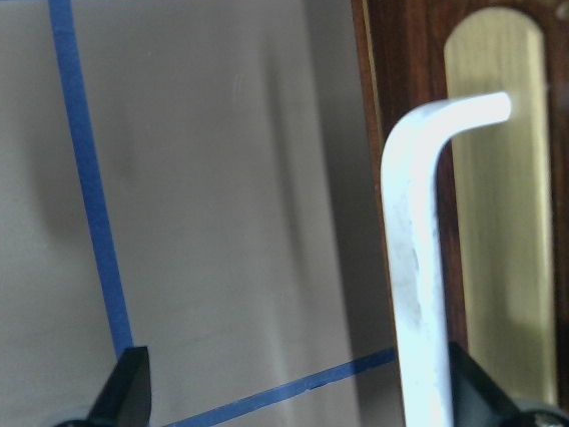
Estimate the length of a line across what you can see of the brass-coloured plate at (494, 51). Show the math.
Real size ≈ 12.6 cm
Edges: (491, 8), (514, 396)
Size in the image = √((514 − 491)² + (396 − 8)²) = 389 px
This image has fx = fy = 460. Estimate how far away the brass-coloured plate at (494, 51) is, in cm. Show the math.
Depth = focal length × real size ÷ size in the image = 460 × 12.6 ÷ 389 = 14.9 cm
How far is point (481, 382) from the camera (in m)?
0.12
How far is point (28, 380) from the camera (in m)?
0.23
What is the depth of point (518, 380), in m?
0.15
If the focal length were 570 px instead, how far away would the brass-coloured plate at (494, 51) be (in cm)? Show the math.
Depth = focal length × real size ÷ size in the image = 570 × 12.6 ÷ 389 = 18.5 cm
